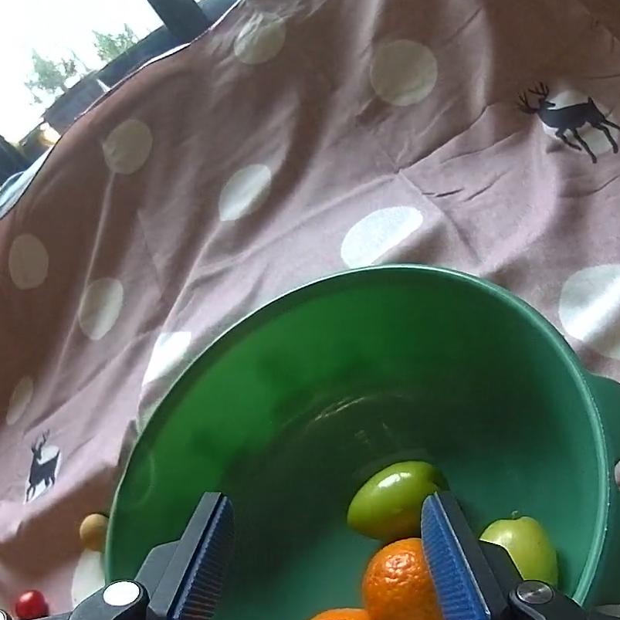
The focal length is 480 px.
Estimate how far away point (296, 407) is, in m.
0.262
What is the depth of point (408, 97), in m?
0.377
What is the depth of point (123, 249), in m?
0.473
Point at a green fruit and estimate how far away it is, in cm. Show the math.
Location: (382, 510)
Edges: (373, 538), (416, 460)
Size in pixels = sqrt((416 - 373)^2 + (538 - 460)^2) = 89 px
Actual size: about 3.7 cm
Distance = focal length * actual size / size in pixels = 480 * 3.7 / 89 = 20.0 cm
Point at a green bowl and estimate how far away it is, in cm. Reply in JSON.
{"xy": [361, 370], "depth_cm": 25.0}
